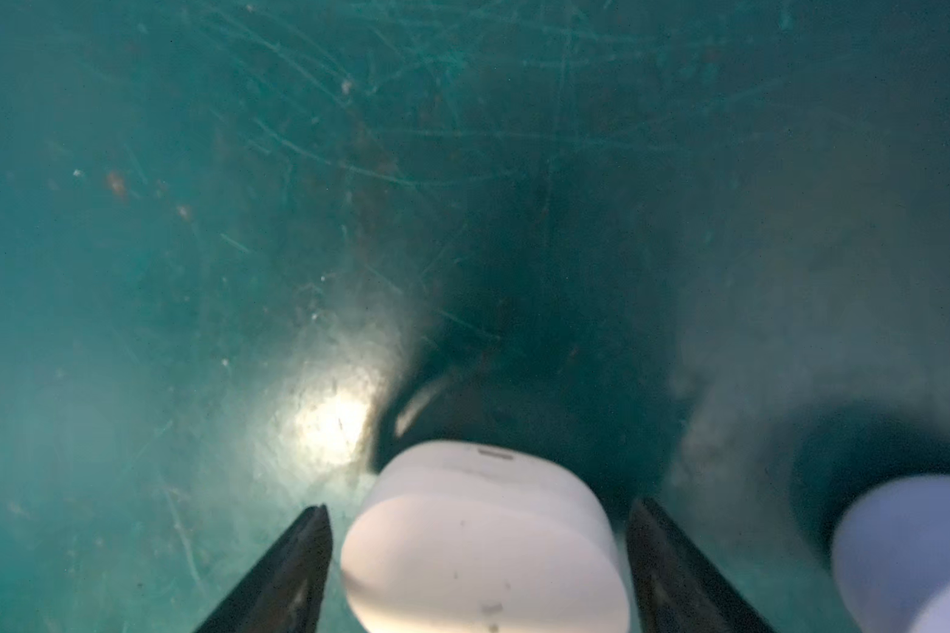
To be in line with the lilac case seen at [947, 582], the fingertips should slide 8 centimeters right.
The depth of the pale pink case seen at [485, 563] is 8 centimeters.
